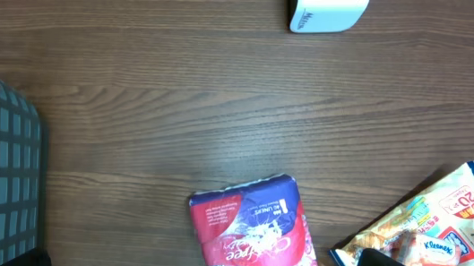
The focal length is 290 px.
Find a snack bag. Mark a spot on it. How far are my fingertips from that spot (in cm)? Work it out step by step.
Where the fingertips would meet: at (196, 264), depth ≈ 9.5 cm
Snack bag: at (248, 218), depth ≈ 34.6 cm
Forward = object depth - fingertip depth = 34.6 - 9.5 = 25.1 cm
Right of the fingertips ≈ 6.0 cm
Down from the fingertips ≈ 3.3 cm
Straight-line distance = sqrt(forward^2 + right^2 + down^2) = sqrt(25.1^2 + 6.0^2 + 3.3^2) = 26.0 cm
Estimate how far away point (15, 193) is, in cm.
31.5
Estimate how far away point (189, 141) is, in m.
0.41
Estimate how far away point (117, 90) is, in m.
0.42
